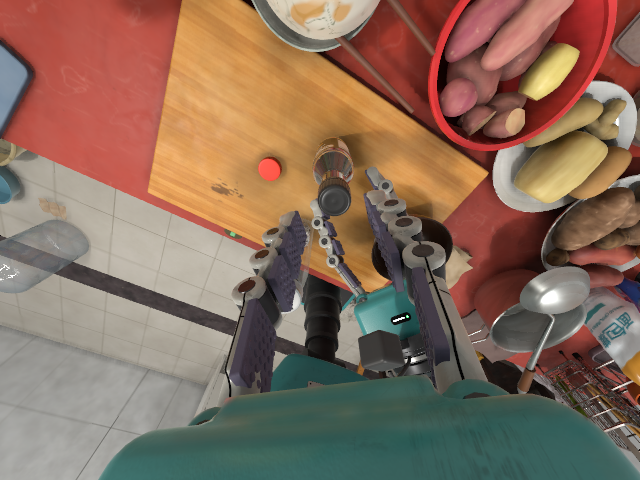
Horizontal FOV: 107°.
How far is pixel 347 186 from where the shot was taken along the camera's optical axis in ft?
0.622

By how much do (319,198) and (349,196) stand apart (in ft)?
0.076

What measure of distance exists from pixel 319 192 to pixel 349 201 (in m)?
0.024

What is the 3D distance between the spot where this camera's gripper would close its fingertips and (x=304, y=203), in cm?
24.5

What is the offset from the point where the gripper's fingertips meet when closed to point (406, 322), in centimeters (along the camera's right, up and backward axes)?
(7.1, -8.3, -7.0)

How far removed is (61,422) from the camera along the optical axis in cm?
169.1

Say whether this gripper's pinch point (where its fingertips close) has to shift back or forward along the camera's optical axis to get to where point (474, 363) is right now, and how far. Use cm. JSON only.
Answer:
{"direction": "back", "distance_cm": 9.0}

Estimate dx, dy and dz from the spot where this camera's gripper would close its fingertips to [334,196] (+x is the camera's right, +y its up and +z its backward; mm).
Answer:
(2, 27, -34)

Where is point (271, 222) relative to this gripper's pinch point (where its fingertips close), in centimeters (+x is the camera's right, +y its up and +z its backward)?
(-9.2, 2.3, -25.7)

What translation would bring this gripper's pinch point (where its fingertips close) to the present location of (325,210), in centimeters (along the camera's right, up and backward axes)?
(-0.5, 1.7, -4.0)

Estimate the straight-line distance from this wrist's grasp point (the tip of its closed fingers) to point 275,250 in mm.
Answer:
44

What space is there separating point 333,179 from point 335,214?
28mm

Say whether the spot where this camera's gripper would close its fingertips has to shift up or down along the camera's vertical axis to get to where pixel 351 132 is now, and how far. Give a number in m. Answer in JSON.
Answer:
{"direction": "up", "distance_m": 0.142}

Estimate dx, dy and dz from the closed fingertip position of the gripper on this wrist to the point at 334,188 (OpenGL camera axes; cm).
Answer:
(0.2, 3.2, -3.0)

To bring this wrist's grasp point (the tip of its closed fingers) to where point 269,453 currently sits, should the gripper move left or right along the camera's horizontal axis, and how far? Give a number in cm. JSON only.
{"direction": "left", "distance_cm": 1.7}

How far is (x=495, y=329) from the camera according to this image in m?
0.489

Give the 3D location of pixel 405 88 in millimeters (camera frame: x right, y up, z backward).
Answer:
(114, 202, -316)

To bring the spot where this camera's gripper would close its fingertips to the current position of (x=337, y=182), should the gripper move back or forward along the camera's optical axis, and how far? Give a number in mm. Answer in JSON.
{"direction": "forward", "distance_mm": 35}

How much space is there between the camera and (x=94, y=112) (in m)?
0.345

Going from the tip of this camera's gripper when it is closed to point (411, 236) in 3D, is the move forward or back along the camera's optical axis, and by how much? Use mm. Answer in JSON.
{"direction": "back", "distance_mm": 45}
